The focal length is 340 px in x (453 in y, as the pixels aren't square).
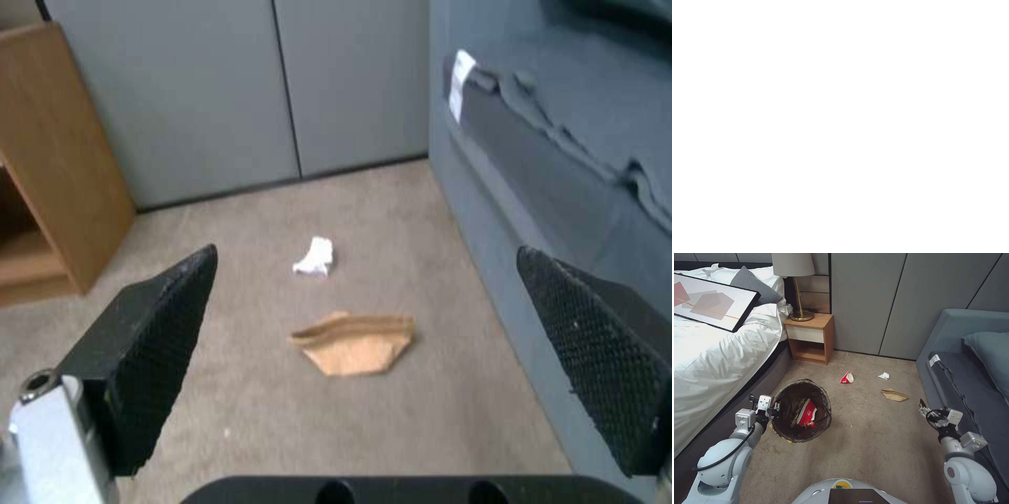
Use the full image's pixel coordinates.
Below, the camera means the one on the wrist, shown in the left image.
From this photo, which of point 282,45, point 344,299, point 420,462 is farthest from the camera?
point 282,45

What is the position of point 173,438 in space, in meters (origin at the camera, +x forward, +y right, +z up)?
(0.556, -0.273, -0.234)

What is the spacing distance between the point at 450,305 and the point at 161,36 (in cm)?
90.3

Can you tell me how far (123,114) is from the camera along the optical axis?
3.253ft

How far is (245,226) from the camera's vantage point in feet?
3.253

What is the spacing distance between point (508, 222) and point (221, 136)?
0.852 metres

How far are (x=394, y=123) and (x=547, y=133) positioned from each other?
2.322 ft

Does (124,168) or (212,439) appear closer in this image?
(212,439)

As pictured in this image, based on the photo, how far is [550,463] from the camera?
455mm

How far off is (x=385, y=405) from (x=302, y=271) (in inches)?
13.58

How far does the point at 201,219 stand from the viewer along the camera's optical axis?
1.056 m

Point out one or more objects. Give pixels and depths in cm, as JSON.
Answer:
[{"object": "brown paper bag", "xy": [353, 343], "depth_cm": 61.9}]

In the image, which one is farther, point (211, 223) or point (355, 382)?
point (211, 223)

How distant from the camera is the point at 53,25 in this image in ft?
2.777

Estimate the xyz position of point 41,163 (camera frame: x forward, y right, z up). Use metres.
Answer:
(0.767, -0.681, 0.148)

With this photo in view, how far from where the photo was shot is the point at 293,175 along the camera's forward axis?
1135 millimetres

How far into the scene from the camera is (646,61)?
0.470 metres

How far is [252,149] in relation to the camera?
1.082m
